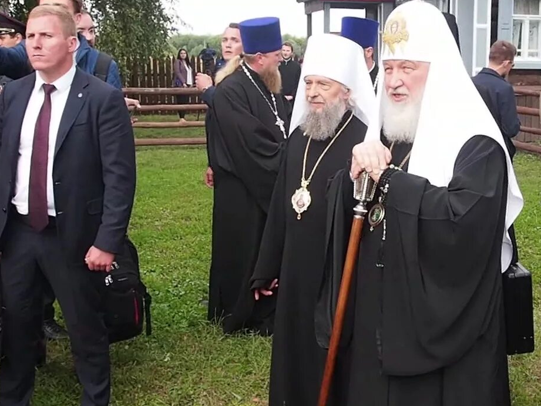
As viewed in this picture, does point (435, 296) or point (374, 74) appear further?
point (374, 74)

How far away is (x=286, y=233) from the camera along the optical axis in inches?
153

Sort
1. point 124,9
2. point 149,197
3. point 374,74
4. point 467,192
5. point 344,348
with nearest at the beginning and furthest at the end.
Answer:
point 467,192, point 344,348, point 374,74, point 149,197, point 124,9

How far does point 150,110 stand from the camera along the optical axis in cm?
1597

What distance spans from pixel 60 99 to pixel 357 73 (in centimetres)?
143

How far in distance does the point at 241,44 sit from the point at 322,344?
318 centimetres

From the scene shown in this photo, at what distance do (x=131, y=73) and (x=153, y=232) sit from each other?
12.6m

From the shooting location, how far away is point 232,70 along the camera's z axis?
573 centimetres

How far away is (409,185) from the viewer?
9.00 ft

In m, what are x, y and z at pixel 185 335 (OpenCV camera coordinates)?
(-0.57, 0.90, 5.61)

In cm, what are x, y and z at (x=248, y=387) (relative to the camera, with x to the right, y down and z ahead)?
(-12, 107, 473)

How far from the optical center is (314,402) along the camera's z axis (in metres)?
3.71

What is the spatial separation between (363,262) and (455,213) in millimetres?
438

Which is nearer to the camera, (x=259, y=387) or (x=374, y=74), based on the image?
(x=259, y=387)

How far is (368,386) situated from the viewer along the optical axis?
9.48 ft

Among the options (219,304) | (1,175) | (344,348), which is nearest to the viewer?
(344,348)

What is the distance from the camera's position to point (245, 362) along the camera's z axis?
16.6 ft

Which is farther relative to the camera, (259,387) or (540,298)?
(540,298)

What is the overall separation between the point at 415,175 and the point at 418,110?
323 mm

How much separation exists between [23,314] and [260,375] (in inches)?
59.1

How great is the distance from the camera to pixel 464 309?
108 inches

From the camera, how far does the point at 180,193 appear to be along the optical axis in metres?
10.9

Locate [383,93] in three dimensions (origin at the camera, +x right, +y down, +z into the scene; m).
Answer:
(0.44, -0.43, 3.10)
